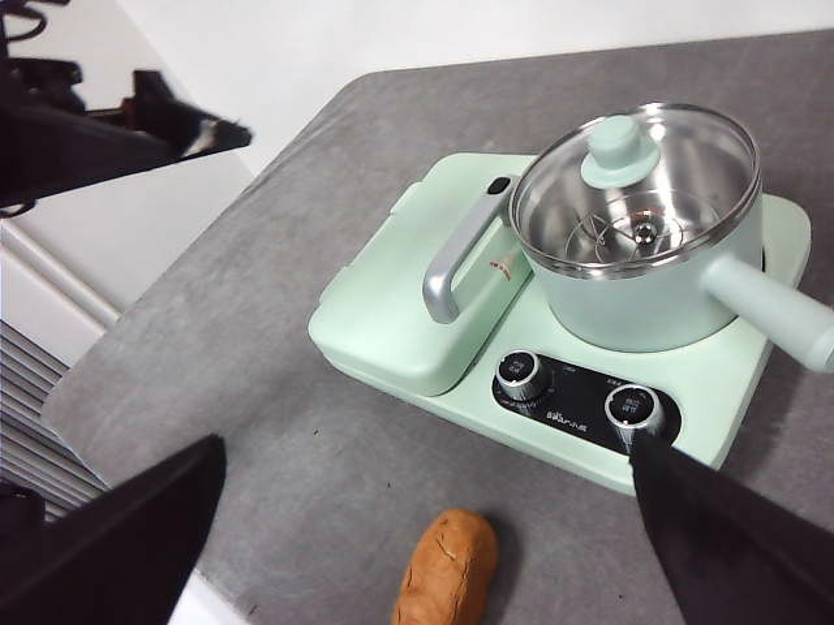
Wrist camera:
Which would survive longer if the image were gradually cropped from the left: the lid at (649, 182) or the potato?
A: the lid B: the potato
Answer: A
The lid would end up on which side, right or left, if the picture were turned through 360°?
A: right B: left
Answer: A
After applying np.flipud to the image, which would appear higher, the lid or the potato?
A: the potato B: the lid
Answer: A
